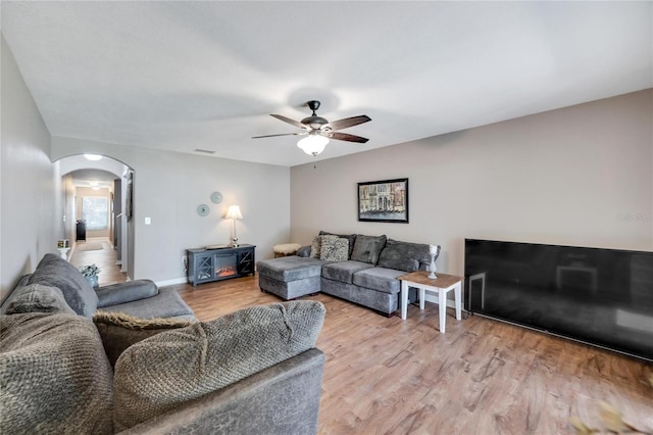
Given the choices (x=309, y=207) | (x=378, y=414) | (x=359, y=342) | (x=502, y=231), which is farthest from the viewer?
(x=309, y=207)

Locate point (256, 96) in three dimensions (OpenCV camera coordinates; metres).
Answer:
(-0.65, -1.13, 2.55)

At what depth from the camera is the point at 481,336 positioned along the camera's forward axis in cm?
290

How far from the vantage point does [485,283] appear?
3.25 metres

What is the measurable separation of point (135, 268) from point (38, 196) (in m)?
2.03

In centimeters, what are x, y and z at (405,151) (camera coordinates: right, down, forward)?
(124, -104, 431)

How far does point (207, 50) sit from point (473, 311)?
380 cm

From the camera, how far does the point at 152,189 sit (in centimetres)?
464

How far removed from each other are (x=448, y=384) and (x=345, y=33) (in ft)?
8.54

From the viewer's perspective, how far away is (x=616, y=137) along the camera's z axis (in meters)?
2.62

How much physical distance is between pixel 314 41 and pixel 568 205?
302cm

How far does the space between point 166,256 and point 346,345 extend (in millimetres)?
3724

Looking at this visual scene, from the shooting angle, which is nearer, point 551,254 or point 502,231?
point 551,254

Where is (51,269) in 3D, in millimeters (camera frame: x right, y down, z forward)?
(-1981, 371, 1974)

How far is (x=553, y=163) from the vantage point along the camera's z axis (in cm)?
297

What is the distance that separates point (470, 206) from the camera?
11.9ft

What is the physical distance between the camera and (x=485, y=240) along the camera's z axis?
326cm

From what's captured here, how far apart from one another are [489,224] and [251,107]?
313 cm

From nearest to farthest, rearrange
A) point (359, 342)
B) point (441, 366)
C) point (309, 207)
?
point (441, 366)
point (359, 342)
point (309, 207)

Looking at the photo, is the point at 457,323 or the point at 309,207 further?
the point at 309,207

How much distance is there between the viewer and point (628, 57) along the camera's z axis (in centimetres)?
199

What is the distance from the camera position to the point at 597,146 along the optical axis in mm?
2725

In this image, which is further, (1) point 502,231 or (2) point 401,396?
(1) point 502,231
